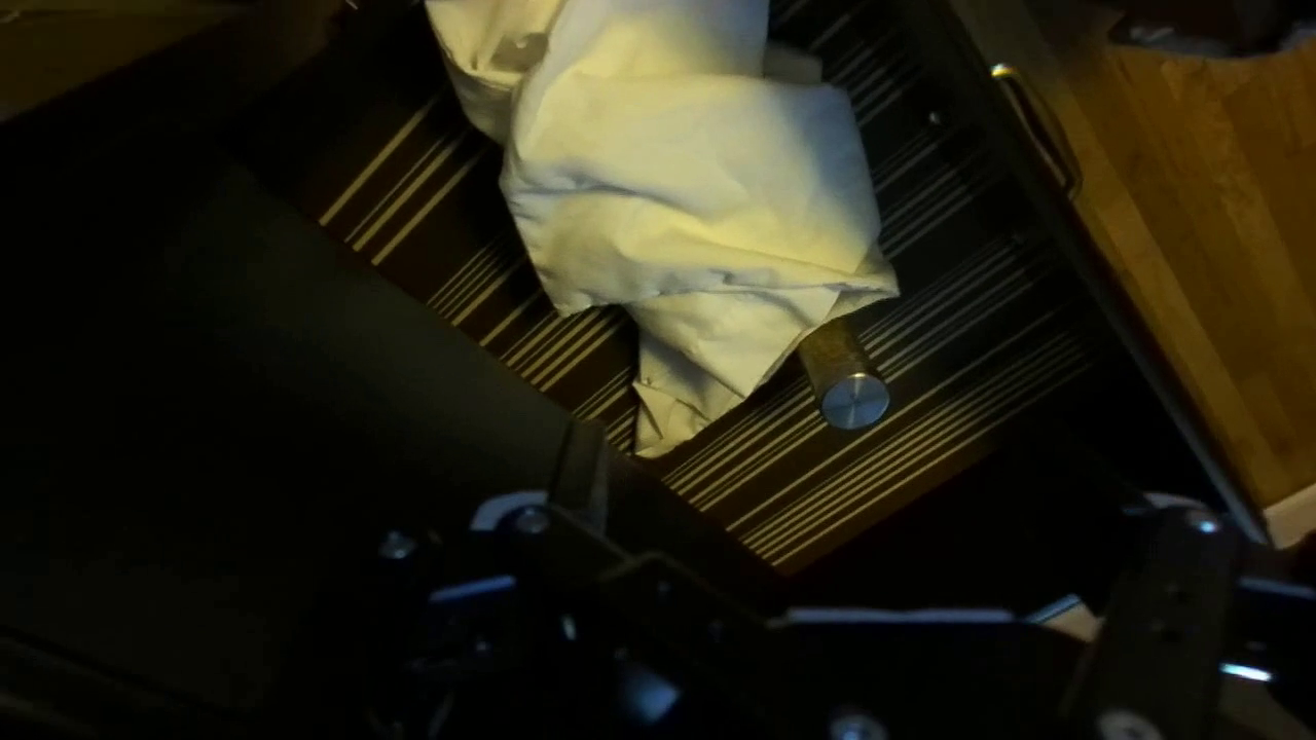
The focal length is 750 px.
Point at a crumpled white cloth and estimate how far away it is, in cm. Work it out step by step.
Pixel: (698, 186)
Edge pixels: (531, 264), (854, 120)
Size in the image = √((854 - 531)² + (264 - 120)²) = 354 px
Actual size ≈ 20.2 cm
Depth = focal length · actual size / size in the image = 750 · 20.2 / 354 = 42.8 cm
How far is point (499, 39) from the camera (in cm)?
35.1
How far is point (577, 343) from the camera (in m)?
0.545
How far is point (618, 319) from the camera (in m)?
0.536
